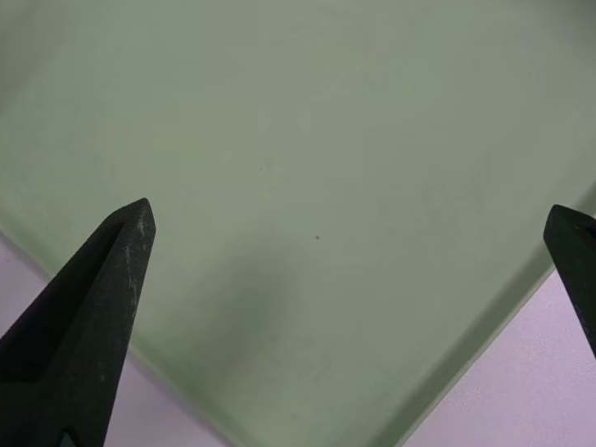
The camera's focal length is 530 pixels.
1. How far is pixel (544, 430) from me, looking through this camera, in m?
Roughly 0.241 m.
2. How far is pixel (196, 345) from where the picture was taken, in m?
Roughly 0.233 m.
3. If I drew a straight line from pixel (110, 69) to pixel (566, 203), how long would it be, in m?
Roughly 0.219 m.
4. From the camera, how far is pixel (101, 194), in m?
Roughly 0.236 m.
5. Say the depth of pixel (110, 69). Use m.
Roughly 0.240 m.
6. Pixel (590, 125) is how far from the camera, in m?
Roughly 0.250 m.
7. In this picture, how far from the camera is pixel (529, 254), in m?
Roughly 0.244 m.
